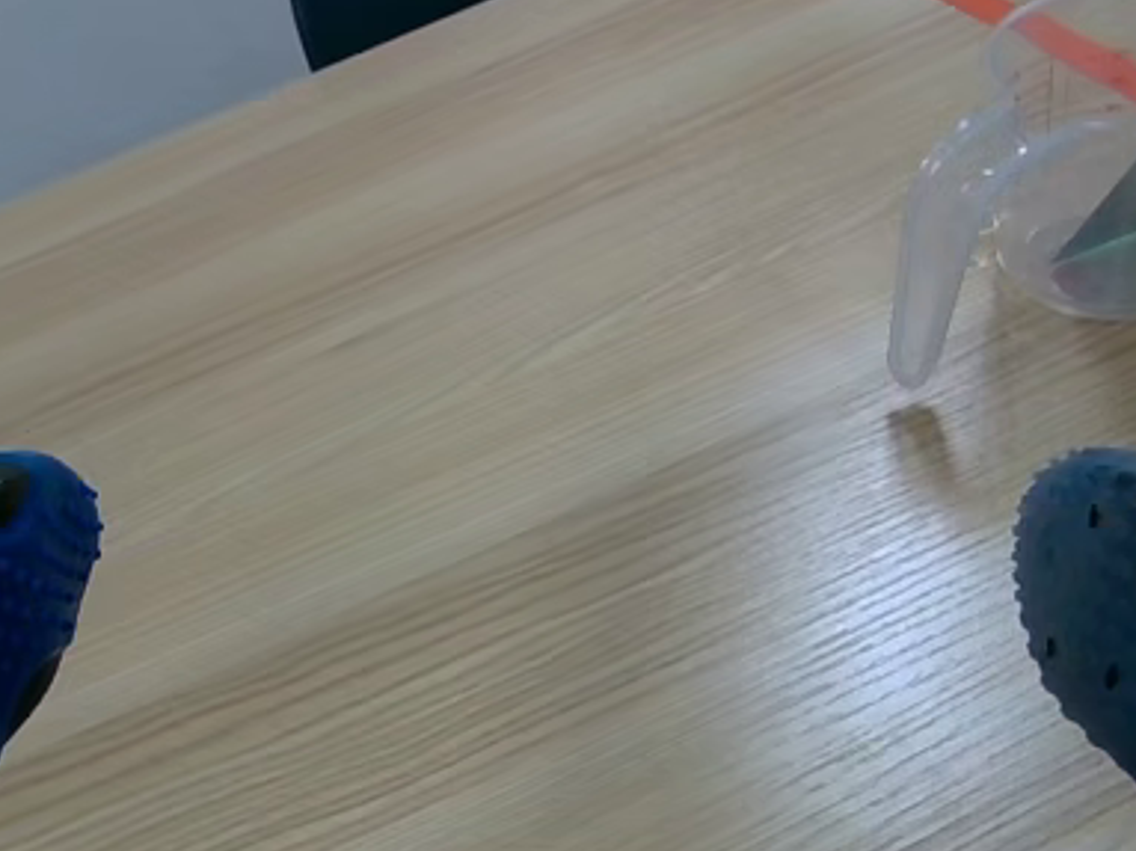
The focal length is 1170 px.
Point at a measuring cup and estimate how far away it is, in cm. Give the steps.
Pixel: (1092, 63)
Endpoints: (1035, 0), (1129, 318)
Size in pixels = sqrt((1129 - 1035)**2 + (318 - 0)**2) = 332 px
Actual size ~ 11.3 cm
Distance = focal length * actual size / size in pixels = 1170 * 11.3 / 332 = 39.8 cm
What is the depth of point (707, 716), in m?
0.344
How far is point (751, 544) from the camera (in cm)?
38.0
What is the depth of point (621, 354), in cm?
45.6
